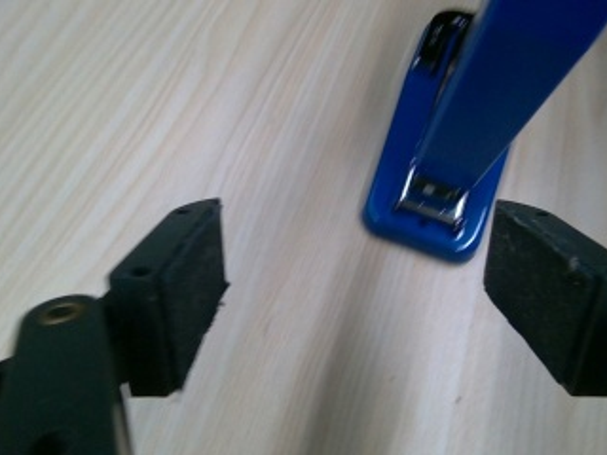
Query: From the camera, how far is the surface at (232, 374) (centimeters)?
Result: 15.0
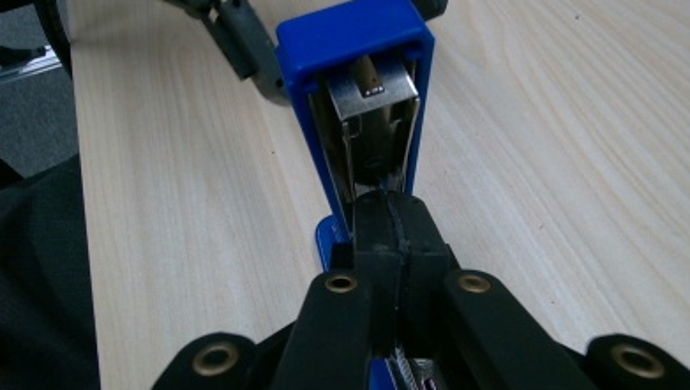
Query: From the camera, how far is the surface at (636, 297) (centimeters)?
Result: 16.6
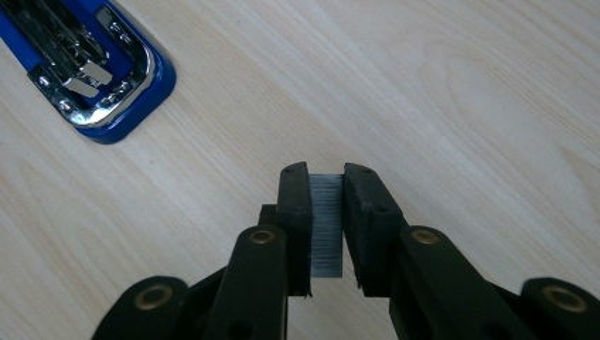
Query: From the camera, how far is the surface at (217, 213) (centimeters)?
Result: 15.4
